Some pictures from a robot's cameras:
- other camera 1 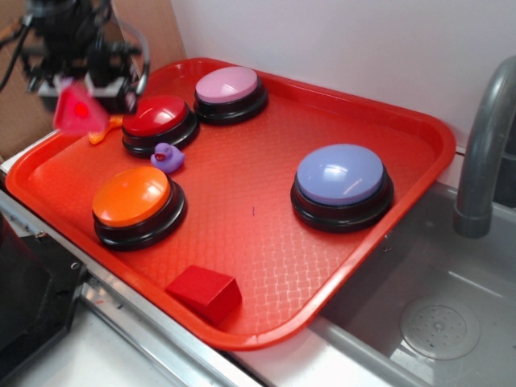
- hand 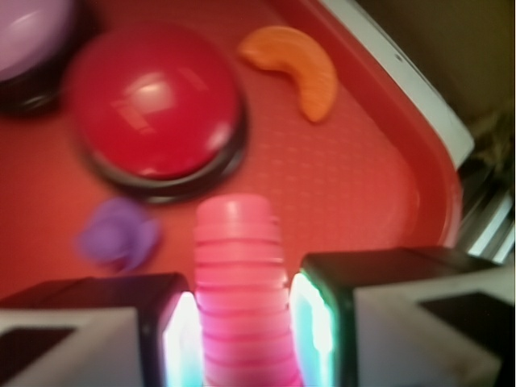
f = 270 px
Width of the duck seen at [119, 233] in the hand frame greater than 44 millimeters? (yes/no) No
